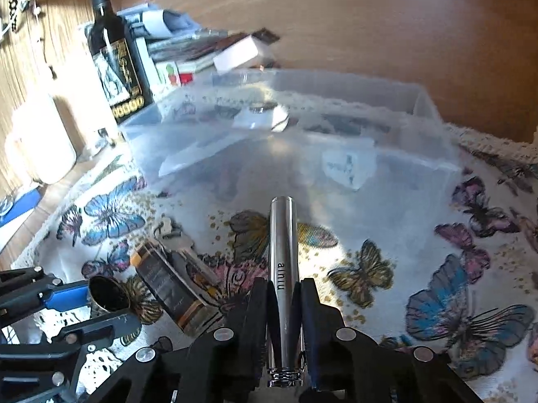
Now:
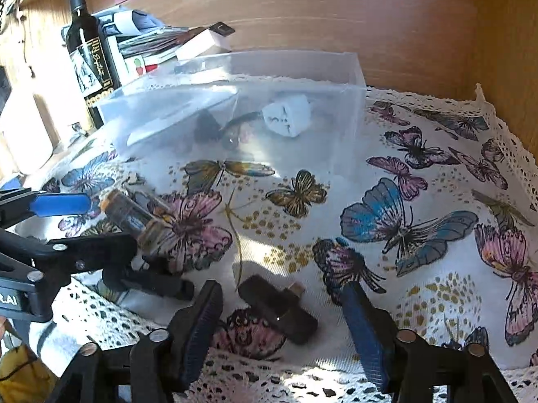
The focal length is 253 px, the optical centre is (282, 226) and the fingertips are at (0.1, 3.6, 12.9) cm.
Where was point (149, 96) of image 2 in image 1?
[184, 122]
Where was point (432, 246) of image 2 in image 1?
[492, 350]
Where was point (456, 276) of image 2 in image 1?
[504, 384]
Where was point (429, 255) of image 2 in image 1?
[489, 363]
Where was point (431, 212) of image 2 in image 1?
[492, 298]
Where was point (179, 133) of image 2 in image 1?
[220, 166]
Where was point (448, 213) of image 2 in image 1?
[509, 305]
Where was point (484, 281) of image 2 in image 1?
[524, 380]
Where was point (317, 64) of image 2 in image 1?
[378, 92]
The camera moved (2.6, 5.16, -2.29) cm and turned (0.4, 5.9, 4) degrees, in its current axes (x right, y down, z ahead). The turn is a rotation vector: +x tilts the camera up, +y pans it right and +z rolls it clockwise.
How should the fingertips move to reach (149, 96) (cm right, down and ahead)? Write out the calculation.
In image 1: (184, 122)
Lens distortion: too large to triangulate
Depth by eye ≈ 17.0 cm
Right of the camera ≈ -11.0 cm
Down from the camera ≈ -10.8 cm
From the fingertips = (right, down, depth) − fingertips = (-11.0, -10.8, 17.0) − (0.1, 3.6, 12.9) = (-11.1, -14.4, 4.1) cm
Would closing now pinch that exact spot? no
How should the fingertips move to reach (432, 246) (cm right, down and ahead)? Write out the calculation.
In image 1: (492, 350)
Lens distortion: too large to triangulate
Depth by eye ≈ 12.9 cm
Right of the camera ≈ 8.8 cm
Down from the camera ≈ 1.2 cm
From the fingertips = (right, down, depth) − fingertips = (8.8, 1.2, 12.9) − (0.1, 3.6, 12.9) = (8.7, -2.4, 0.0) cm
Would closing now pinch that exact spot? no
